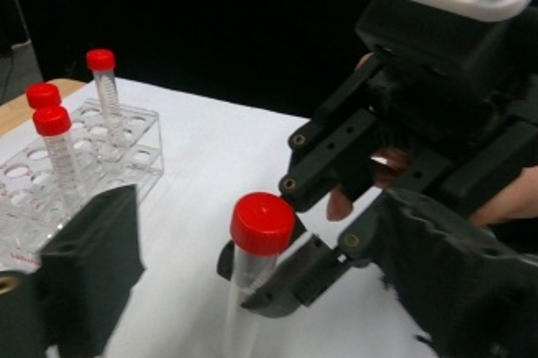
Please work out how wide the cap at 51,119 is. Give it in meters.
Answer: ~0.019 m
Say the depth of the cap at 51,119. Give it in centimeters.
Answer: ~21.5 cm
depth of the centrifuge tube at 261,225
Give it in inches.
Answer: ~4.6 in
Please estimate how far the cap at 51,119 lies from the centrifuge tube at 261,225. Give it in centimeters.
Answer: ~16.3 cm
